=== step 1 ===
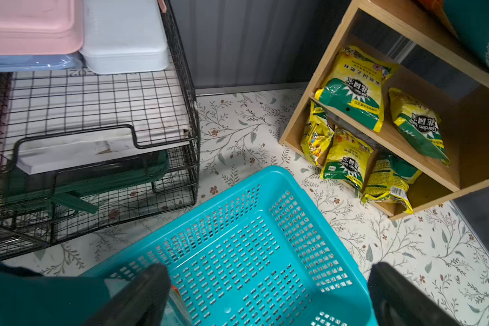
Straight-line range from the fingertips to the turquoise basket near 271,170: 0.272 meters.
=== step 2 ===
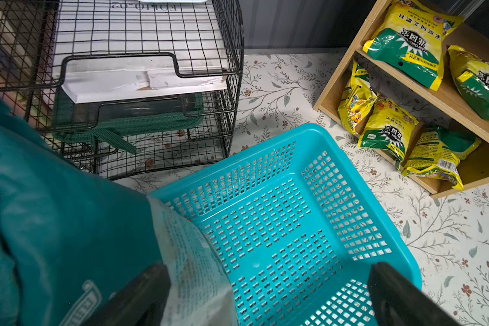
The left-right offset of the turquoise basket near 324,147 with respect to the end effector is 0.094 meters to the right.
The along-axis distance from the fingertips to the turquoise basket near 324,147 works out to 0.245 meters.
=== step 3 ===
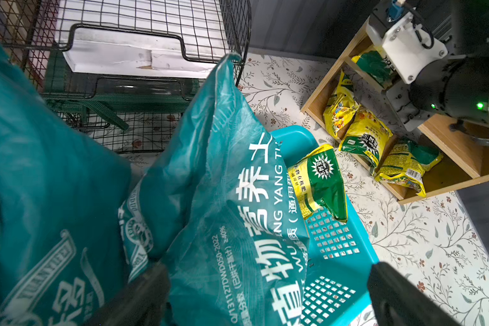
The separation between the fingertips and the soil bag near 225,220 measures 0.078 meters.
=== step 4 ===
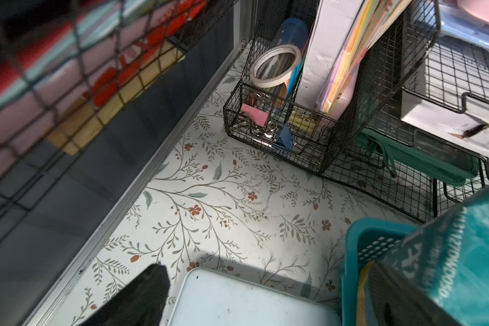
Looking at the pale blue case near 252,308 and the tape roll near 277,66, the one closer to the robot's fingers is the pale blue case.
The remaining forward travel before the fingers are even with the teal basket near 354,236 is 0.113 meters.
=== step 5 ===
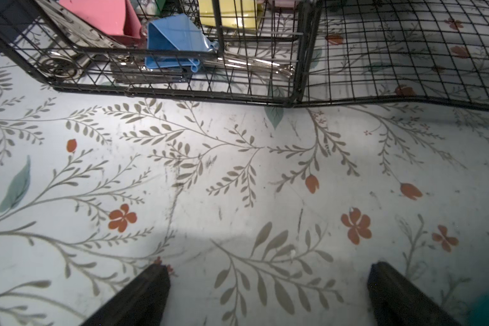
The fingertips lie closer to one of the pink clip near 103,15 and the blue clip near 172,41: the blue clip.
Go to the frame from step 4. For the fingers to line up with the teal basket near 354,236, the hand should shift 0.100 meters to the right.
